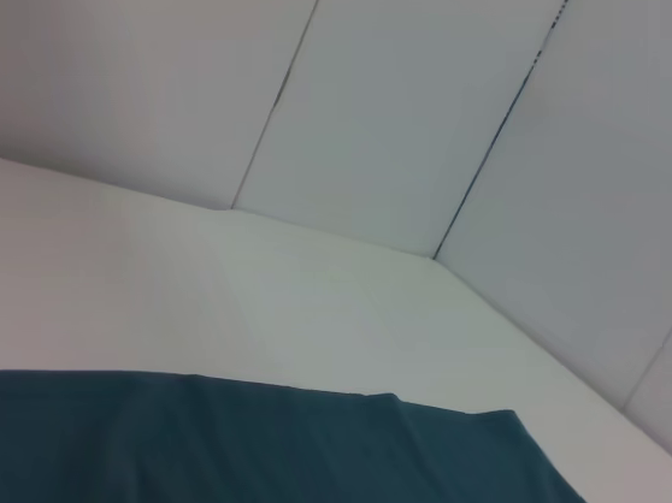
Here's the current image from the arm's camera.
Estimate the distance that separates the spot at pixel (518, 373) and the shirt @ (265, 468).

roughly 46.8 centimeters

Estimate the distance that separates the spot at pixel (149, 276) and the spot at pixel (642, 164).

roughly 64.4 centimeters

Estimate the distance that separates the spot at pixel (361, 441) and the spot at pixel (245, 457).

roughly 11.7 centimeters

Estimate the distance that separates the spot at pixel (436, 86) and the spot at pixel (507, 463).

roughly 58.0 centimeters

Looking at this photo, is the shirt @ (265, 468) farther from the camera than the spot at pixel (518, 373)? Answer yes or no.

no

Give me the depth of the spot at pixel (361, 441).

roughly 57.3 centimeters

